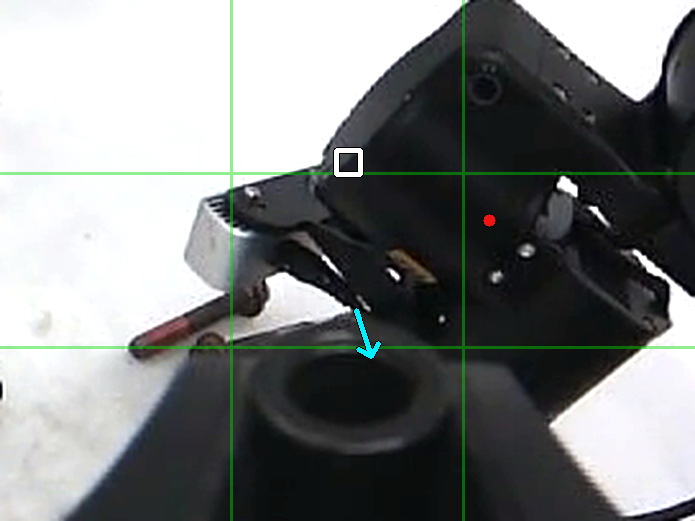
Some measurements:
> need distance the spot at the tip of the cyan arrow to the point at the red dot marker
24.3 cm
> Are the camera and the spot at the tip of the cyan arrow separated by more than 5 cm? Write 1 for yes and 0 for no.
1
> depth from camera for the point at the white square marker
36.0 cm
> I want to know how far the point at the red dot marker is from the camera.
35.2 cm
